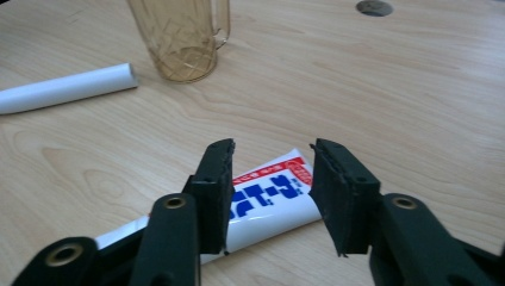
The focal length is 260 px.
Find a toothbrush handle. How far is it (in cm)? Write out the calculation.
Pixel: (66, 88)
Edges: (64, 76), (69, 100)
Span in the image = √((69 - 64)² + (100 - 76)²) = 25 px
Actual span ≈ 2.5 cm
Distance from the camera = focal length · actual span / span in the image = 260 · 2.5 / 25 = 26.0 cm
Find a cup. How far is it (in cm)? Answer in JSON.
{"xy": [179, 36], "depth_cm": 24.7}
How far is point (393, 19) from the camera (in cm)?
34.0
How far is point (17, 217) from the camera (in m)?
0.196
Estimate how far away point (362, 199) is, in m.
0.071
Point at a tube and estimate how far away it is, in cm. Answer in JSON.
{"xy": [274, 191], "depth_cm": 17.4}
